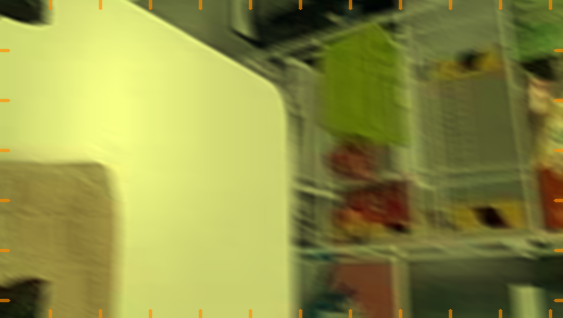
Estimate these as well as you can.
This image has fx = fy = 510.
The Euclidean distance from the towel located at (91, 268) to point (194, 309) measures 0.3 feet.
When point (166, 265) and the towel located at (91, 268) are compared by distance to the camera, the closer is the towel located at (91, 268).
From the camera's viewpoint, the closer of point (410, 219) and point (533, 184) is point (533, 184).
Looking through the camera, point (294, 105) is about 6.3 feet away.
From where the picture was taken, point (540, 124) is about 4.1 feet away.
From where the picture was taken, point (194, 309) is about 1.2 feet away.
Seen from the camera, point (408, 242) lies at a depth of 4.4 feet.
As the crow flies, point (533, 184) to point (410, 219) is 1.1 feet.
